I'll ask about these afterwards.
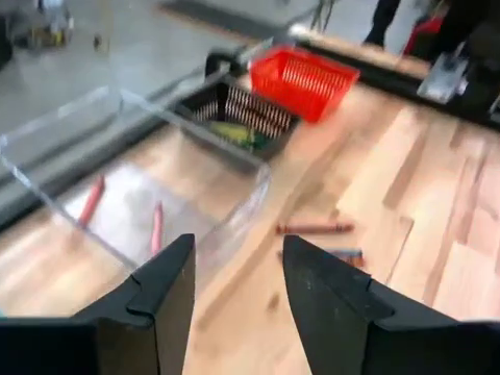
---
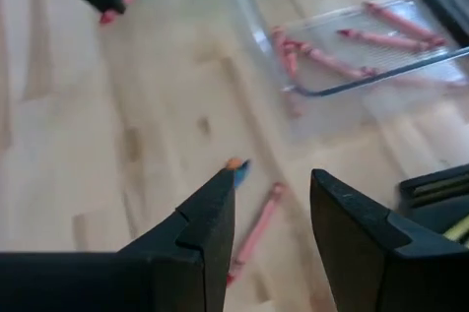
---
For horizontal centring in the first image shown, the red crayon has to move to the right.
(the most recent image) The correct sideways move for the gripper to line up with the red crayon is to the right.
